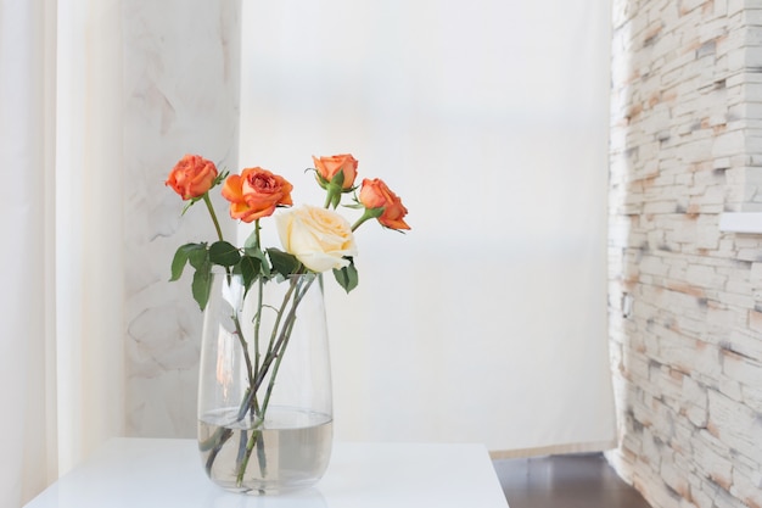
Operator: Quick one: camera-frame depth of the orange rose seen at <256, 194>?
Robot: I'd say 159 cm.
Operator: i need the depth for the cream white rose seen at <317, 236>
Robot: About 160 cm.
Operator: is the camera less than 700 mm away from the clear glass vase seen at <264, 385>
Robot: No.
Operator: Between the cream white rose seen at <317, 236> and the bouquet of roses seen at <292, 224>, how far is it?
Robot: About 4 cm.
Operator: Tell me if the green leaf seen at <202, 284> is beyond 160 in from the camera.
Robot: No.
